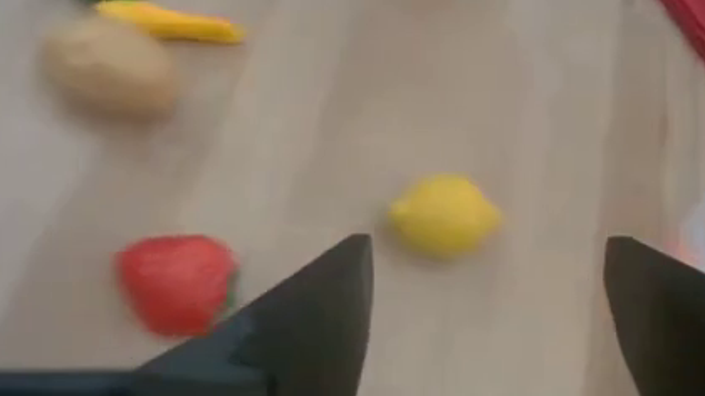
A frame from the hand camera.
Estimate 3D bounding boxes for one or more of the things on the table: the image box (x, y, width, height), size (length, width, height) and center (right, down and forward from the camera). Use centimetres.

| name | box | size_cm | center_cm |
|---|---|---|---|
| yellow lemon | [389, 175, 113, 83] | [4.6, 4.0, 3.9] | [4.4, 1.2, 28.5] |

